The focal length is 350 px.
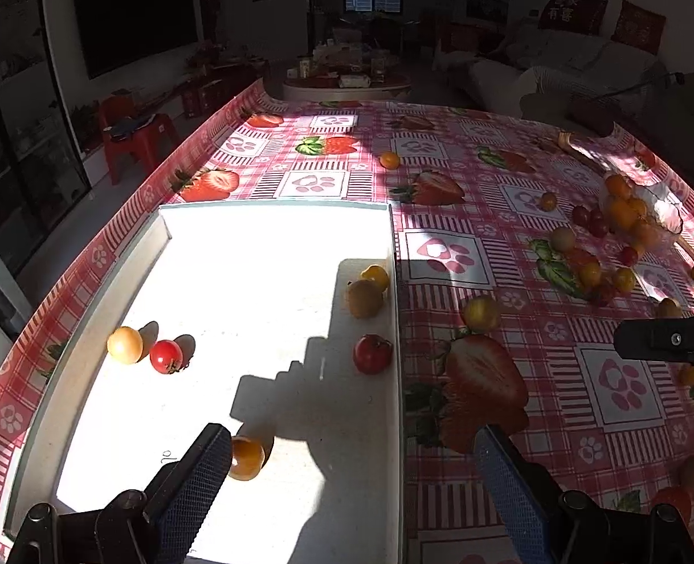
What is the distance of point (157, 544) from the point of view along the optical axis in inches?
2.00

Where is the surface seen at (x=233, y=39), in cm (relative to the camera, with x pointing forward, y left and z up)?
(347.6, 138.9, 309.8)

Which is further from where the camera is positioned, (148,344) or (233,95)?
(233,95)

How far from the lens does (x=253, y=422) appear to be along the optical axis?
0.577 ft

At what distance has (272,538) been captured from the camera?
0.427 ft

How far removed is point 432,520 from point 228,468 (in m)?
0.106

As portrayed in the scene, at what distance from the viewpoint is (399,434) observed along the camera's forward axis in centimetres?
14.2

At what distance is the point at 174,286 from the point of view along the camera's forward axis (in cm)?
25.6

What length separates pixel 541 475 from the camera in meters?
0.070

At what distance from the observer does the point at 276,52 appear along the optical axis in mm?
3880

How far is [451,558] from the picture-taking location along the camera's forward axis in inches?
4.84

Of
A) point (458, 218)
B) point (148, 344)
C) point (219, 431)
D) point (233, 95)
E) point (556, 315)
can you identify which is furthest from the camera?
point (233, 95)

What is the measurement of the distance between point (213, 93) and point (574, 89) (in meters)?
2.815

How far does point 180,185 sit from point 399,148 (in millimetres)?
287

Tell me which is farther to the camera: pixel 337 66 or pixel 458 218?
pixel 337 66

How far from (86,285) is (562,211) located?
487 millimetres

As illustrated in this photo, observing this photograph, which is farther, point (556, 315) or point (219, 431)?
point (556, 315)

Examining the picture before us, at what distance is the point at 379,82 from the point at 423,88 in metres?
1.306

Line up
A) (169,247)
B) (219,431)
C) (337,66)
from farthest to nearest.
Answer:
1. (337,66)
2. (169,247)
3. (219,431)

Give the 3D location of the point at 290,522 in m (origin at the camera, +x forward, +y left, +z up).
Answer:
(0.137, 0.028, -0.112)

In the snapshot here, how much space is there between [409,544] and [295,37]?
516.3 cm

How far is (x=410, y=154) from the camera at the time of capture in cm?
44.2

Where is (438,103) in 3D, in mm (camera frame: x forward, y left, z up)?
(2372, -675, 1379)
